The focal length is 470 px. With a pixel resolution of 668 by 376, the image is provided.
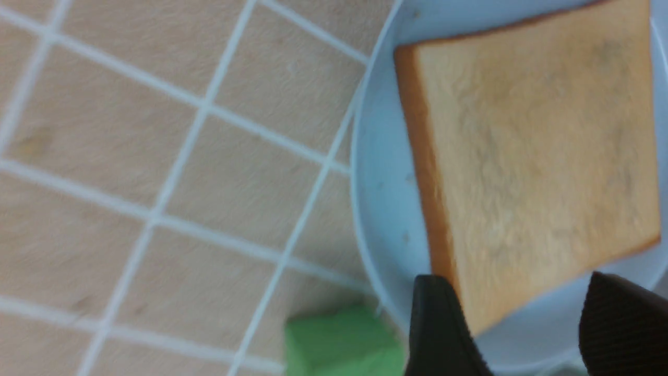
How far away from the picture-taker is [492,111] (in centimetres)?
18.0

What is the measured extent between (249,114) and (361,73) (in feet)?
0.143

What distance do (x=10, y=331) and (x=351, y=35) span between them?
142 mm

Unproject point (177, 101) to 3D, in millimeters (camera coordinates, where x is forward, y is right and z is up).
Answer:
(147, -50, 29)

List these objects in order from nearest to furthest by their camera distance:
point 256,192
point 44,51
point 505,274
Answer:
point 44,51
point 256,192
point 505,274

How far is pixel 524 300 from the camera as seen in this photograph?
20.2 centimetres

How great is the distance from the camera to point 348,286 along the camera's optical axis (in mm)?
183

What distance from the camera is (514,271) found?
0.197 meters

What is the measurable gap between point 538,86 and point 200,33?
0.130 metres

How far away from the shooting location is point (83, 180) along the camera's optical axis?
0.458ft

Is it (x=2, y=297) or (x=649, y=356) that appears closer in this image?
(x=649, y=356)

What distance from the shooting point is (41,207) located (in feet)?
0.447

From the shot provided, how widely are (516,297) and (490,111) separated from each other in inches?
3.13

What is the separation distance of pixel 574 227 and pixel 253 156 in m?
0.144

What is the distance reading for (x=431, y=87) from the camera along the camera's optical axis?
6.57 inches

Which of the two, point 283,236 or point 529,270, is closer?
point 283,236

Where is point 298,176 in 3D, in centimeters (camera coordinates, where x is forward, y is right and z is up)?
(16.7, -1.4, 0.6)

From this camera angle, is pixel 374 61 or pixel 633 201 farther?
pixel 633 201

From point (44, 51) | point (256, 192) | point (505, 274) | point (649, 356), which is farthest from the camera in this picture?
point (505, 274)

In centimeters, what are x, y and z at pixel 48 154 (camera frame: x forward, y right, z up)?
(13.5, -8.2, 1.1)

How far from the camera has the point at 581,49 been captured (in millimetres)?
195

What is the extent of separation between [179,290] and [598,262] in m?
0.185

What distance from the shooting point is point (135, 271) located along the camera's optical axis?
0.493ft
